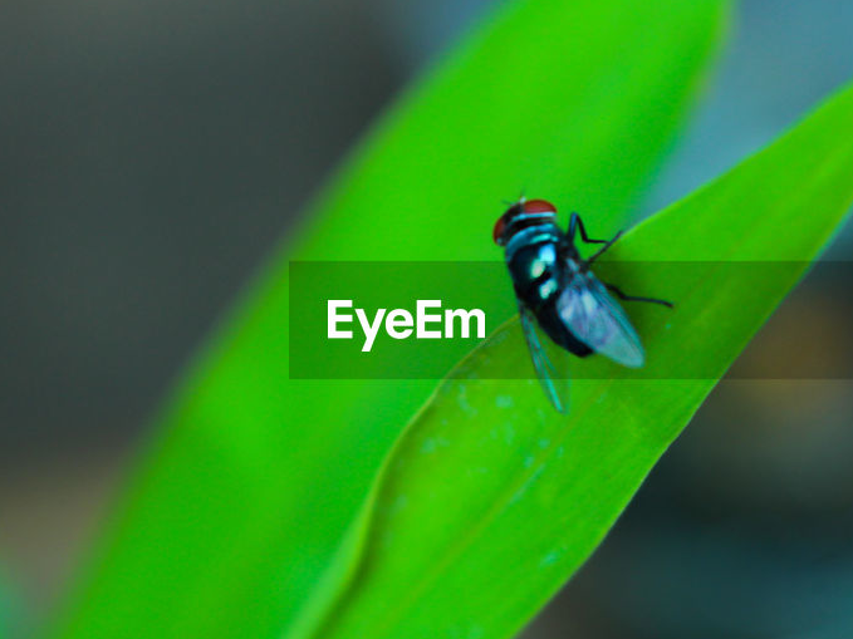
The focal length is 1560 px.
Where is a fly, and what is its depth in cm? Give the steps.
Pixel: (564, 293)
Endpoints: (519, 201), (627, 367)
Apparent span = √((627 - 519)² + (367 - 201)²) = 198 px
True span ≈ 1.0 cm
Distance from the camera = focal length × true span / apparent span = 1560 × 1.0 / 198 = 7.9 cm
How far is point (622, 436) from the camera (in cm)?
7.1
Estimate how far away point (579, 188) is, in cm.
9.1
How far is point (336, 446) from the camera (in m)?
0.093
